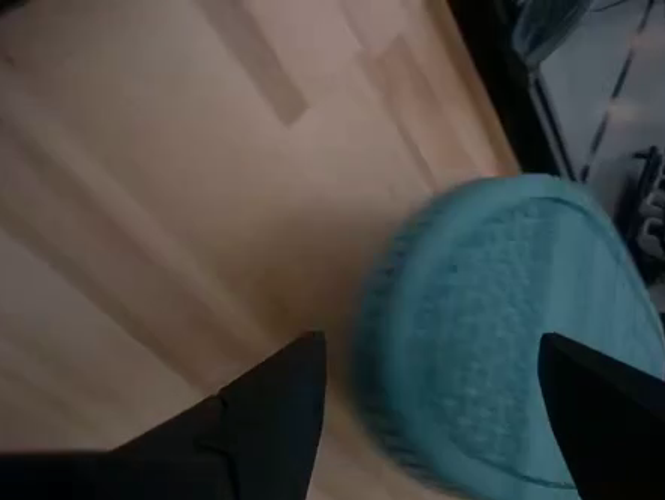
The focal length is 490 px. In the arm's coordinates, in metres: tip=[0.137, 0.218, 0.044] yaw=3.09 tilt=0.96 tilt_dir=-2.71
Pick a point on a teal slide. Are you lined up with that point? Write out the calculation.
Teal slide: pixel (507, 339)
Going straight down, the gripper lands at: (427, 360)
Gap right in the picture: about 0.027 m
Gap up in the picture: about 0.003 m
Picture right, in the arm's axes = (cos(yaw), sin(yaw)) = (cos(3.09), sin(3.09)) = (-0.999, 0.052)
Picture up, in the arm's axes = (-sin(yaw), cos(yaw)) = (-0.052, -0.999)
Move = gap right * picture right + gap up * picture up = 0.027 * (-0.999, 0.052) + 0.003 * (-0.052, -0.999) = (-0.027, -0.002) m
Goal = tip + move = (0.137, 0.218) + (-0.027, -0.002) = (0.110, 0.216) m
Length of the move = sqrt((-0.027)^2 + (-0.002)^2) = 0.027 m
Lined up (within 0.02 m)? 0.027 >= 0.02, so no
